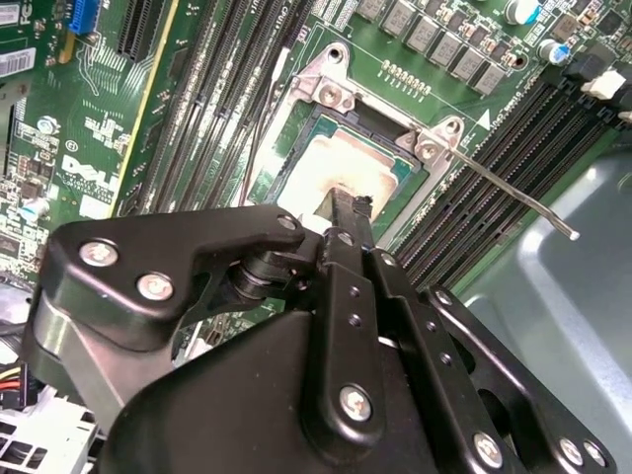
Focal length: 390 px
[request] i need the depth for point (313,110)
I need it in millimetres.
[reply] 156
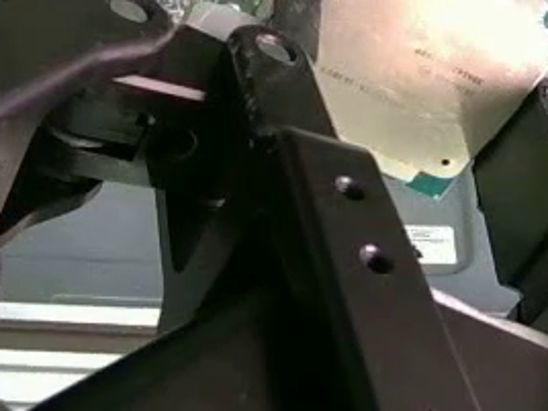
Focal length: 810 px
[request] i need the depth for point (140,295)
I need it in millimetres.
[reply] 232
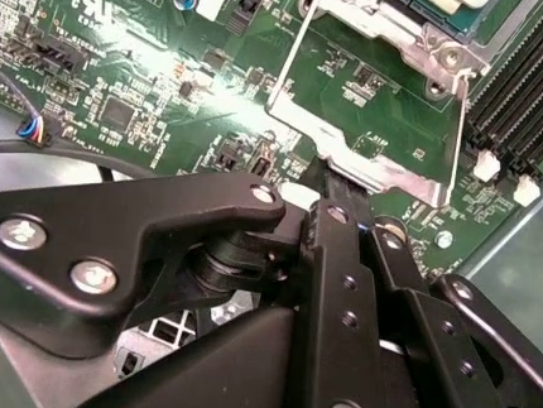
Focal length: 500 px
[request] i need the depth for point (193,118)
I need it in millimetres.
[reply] 200
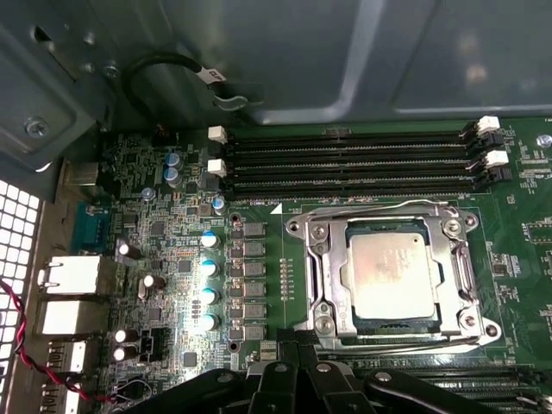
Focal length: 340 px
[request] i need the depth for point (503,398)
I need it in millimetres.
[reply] 153
